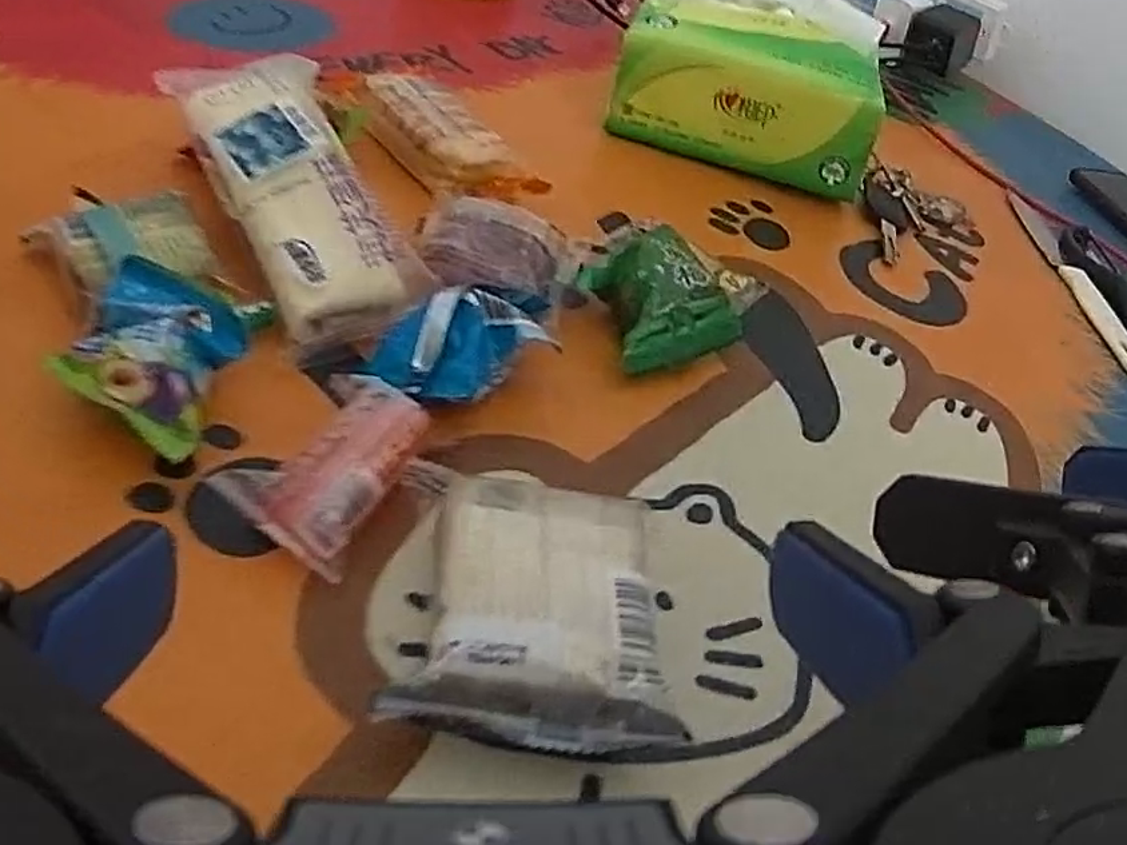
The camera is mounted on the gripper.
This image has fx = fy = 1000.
Q: If the green tissue pack at 743,86 and the snacks were slid sideways until both sat on one line of sight from the camera, which would block the view of the other, the snacks or the green tissue pack at 743,86?
A: The snacks.
Q: If you cut the picture in two and binned the half without the snacks, which half, right or left, did you bin?
A: Right.
Q: If a sonar at the camera pinged, whose echo would come back last, the green tissue pack at 743,86 or the snacks?
A: The green tissue pack.
Q: If we want the green tissue pack at 743,86 and the snacks less likely to touch, which way should the snacks be nudged sideways in the picture, left or right?
A: Left.
Q: To spot the long white cracker pack at 295,192 near the end of an edge-to-edge sweep of the photo, should the sweep begin at the left or right edge?
A: Right.
Q: Would the test x < width / 2 evaluate to true for the green tissue pack at 743,86?
A: No.
